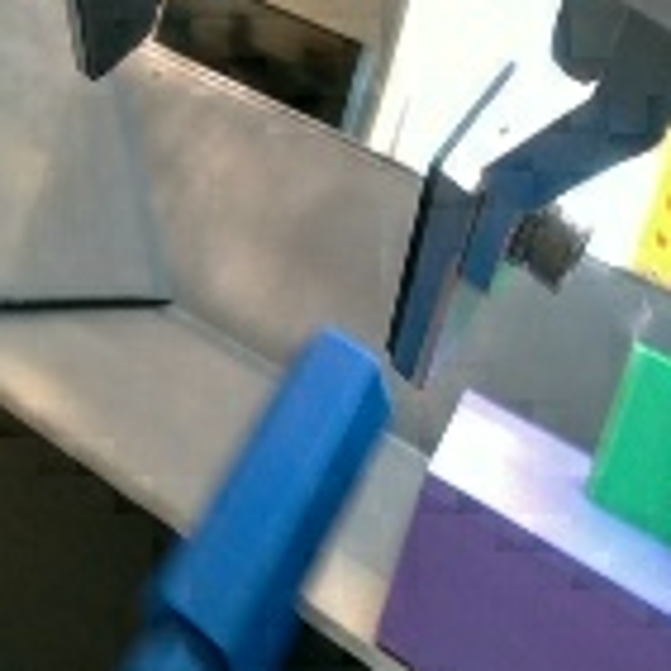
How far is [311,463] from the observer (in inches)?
5.26

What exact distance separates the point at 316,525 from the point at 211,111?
519 mm

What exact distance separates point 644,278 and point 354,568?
0.327 meters

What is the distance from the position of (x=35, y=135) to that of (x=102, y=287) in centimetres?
8.8

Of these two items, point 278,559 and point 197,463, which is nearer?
point 278,559

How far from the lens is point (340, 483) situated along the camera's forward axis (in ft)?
0.453

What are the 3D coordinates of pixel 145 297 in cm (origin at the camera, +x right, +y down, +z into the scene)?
(-14.3, -2.2, 54.6)

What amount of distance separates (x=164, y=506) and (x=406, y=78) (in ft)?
1.721

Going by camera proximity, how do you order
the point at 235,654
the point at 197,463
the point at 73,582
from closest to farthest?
the point at 235,654
the point at 73,582
the point at 197,463

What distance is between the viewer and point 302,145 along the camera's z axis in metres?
0.600

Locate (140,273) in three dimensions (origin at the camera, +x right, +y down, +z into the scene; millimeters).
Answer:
(-148, -35, 550)

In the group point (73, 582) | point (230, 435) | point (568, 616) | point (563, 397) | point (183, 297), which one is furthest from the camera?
point (183, 297)

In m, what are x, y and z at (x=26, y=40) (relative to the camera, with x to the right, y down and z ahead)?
(-0.217, -0.157, 0.494)

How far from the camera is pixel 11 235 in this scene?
0.407 m

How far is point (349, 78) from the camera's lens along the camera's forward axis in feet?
8.324

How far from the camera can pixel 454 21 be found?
25.10 inches

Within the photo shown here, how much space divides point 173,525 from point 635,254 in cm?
52.7

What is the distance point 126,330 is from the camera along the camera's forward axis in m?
0.474

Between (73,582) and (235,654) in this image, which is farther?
(73,582)

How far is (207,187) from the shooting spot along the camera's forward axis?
0.604 meters

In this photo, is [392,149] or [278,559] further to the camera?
[392,149]

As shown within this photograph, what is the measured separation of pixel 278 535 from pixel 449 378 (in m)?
0.443

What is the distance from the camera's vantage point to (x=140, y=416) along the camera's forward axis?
354mm
